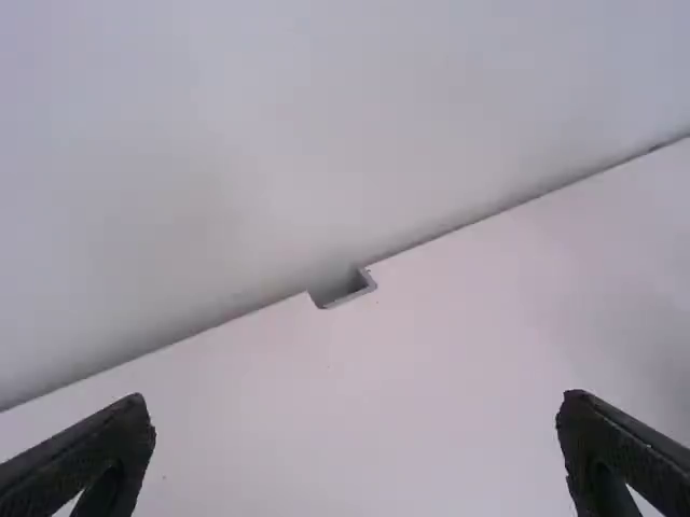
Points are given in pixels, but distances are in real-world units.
**Tell me how far it is between point (512, 414) and point (167, 481).**
269 millimetres

**Please give distance of point (352, 321) from point (18, 58).**
300 millimetres

**How far does the camera sit from point (205, 334)?**
389 millimetres

**Tell me the distance from the viewpoint to point (167, 481).**
301 millimetres

